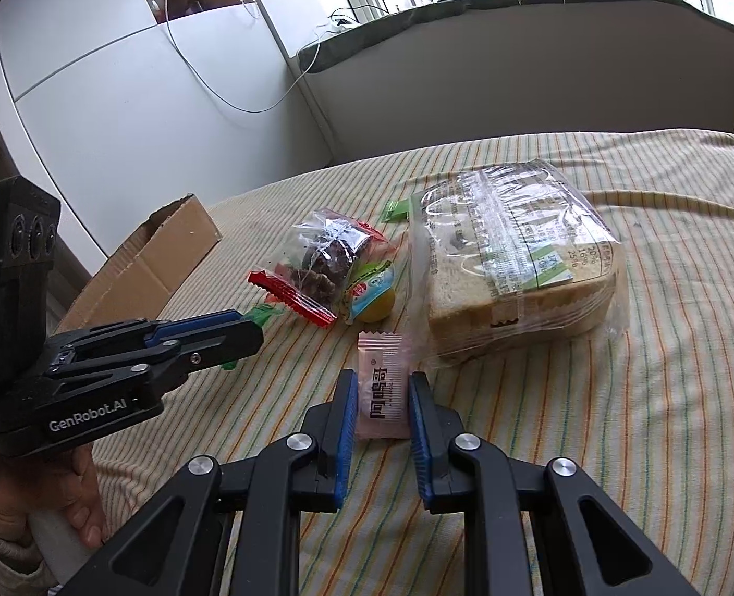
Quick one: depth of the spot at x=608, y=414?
8.6 centimeters

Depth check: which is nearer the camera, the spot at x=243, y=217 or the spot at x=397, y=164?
the spot at x=397, y=164

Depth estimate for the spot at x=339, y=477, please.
7.1 centimeters

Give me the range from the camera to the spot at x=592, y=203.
16.2 centimeters

